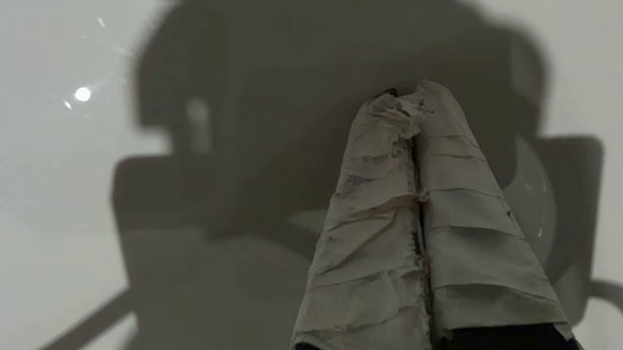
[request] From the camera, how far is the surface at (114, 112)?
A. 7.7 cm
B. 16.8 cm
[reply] B
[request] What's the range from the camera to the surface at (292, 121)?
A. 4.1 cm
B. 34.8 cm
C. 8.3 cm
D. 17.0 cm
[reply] D
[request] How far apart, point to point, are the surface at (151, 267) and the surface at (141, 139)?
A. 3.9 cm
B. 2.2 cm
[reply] A
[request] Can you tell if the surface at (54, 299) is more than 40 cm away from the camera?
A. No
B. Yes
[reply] A
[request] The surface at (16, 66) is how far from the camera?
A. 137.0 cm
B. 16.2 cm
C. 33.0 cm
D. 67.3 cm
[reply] B
